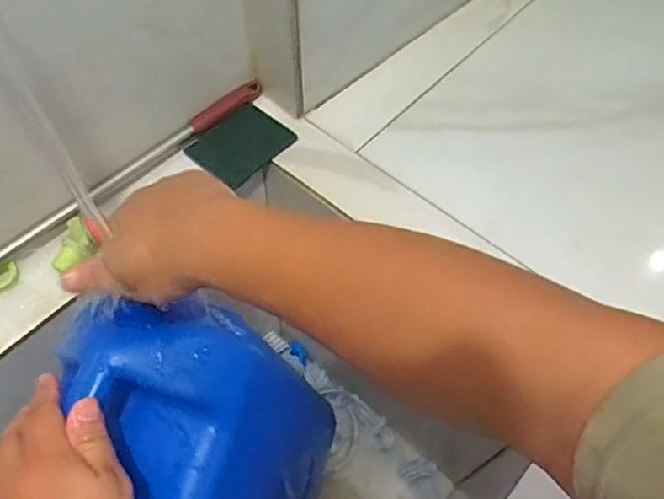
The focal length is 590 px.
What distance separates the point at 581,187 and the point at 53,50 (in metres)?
0.645

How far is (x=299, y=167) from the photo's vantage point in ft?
2.127

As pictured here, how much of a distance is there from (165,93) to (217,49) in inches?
2.97

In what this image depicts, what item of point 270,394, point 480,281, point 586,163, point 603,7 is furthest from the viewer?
point 603,7

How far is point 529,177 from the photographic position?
2.563 ft

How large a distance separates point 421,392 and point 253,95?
49.7 centimetres

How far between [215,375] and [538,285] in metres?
0.258

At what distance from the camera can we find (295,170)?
646 millimetres

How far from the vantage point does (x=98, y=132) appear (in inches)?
23.02

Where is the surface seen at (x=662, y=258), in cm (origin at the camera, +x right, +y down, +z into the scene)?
(42.5, 1.1, 75.5)

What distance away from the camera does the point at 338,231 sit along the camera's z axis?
312 mm

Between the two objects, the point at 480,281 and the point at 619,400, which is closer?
the point at 619,400

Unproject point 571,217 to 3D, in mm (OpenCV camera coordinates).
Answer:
(325, -43, 795)

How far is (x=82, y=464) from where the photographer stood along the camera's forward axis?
357mm

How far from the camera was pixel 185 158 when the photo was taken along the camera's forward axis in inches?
25.63

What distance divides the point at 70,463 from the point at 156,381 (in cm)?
8.3

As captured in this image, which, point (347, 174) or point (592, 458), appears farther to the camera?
point (347, 174)

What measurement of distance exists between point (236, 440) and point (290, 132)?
35.5cm

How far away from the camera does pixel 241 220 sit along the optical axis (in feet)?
1.083

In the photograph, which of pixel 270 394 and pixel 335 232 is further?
pixel 270 394

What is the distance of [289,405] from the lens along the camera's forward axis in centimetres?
55.5

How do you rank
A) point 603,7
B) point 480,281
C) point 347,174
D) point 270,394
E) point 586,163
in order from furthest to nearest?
1. point 603,7
2. point 586,163
3. point 347,174
4. point 270,394
5. point 480,281

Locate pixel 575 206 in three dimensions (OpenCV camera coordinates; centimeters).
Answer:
(32.9, -5.9, 79.4)
